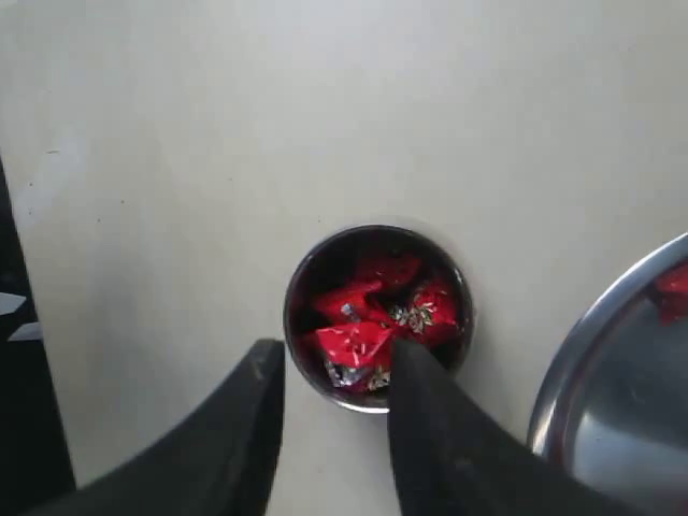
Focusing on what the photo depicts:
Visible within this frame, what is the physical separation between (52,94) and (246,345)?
0.585ft

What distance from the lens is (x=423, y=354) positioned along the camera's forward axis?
0.355 feet

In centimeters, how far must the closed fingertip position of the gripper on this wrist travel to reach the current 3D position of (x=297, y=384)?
15.5

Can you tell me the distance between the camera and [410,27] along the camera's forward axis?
0.258m

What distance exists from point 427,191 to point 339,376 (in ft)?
0.337

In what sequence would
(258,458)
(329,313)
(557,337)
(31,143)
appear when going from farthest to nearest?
(31,143), (557,337), (329,313), (258,458)

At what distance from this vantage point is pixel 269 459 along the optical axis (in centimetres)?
9.9

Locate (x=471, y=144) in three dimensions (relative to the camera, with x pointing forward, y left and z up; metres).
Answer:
(0.251, -0.061, 0.043)

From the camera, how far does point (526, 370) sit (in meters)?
0.245

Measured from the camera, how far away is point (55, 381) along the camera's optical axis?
295 millimetres

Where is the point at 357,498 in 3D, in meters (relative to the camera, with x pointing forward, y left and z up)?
(0.261, -0.007, -0.128)

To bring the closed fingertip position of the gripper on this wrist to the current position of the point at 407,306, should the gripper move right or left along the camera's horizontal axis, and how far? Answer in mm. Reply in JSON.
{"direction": "right", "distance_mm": 26}

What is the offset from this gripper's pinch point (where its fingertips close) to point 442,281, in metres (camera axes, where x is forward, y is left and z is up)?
(0.077, -0.037, 0.015)

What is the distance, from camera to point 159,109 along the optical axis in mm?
285

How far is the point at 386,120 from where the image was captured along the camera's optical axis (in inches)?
10.21

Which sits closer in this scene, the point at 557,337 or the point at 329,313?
the point at 329,313

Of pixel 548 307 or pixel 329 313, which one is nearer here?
pixel 329 313

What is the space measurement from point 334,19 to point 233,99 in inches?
2.56

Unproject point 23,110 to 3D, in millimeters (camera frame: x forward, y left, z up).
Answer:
(302, 181, 71)

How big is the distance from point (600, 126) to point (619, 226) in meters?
0.046

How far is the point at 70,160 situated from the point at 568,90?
10.21 inches

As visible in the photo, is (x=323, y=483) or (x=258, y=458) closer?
(x=258, y=458)

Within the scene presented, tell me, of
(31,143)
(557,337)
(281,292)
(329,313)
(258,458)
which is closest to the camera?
(258,458)

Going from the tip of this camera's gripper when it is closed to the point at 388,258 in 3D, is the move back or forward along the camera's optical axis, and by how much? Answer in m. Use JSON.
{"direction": "forward", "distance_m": 0.094}

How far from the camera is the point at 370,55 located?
26.1 centimetres

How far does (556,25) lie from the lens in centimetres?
24.4
